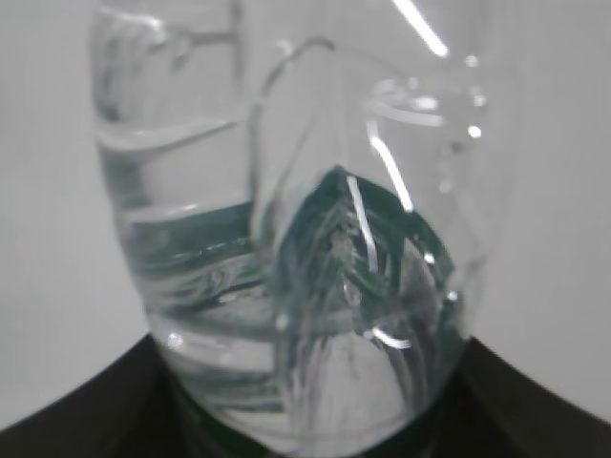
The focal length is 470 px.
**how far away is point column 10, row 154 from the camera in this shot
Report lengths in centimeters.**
26.0 centimeters.

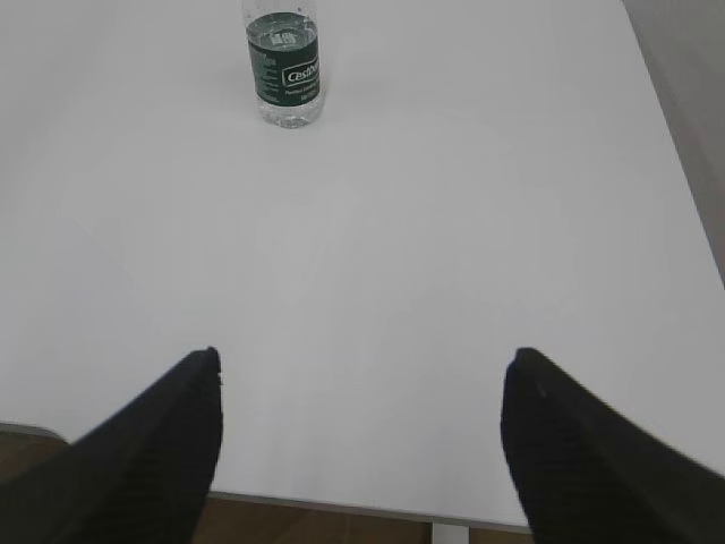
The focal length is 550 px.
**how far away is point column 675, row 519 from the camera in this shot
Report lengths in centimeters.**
6.5 centimeters.

